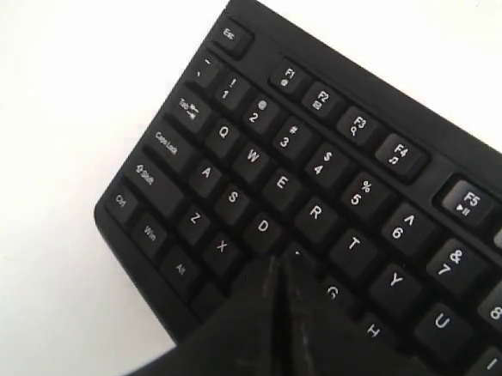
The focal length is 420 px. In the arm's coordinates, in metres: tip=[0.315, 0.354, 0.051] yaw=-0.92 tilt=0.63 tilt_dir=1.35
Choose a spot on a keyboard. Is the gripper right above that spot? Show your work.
Keyboard: at (278, 150)
Spot straight below the gripper: (326, 290)
Gap right in the image ≈ -0.023 m
Gap up in the image ≈ 0.056 m
Image right, in the arm's axes = (cos(yaw), sin(yaw)) = (cos(-0.92), sin(-0.92)) = (0.606, -0.796)
Image up, in the arm's axes = (-sin(yaw), cos(yaw)) = (0.796, 0.606)
Move = gap right * image right + gap up * image up = -0.023 * (0.606, -0.796) + 0.056 * (0.796, 0.606) = (0.031, 0.052) m
Goal = tip + move = (0.315, 0.354) + (0.031, 0.052) = (0.346, 0.406) m
Distance to move = sqrt(0.031^2 + 0.052^2) = 0.061 m
Lined up (within 0.02 m)? 0.061 >= 0.02, so no
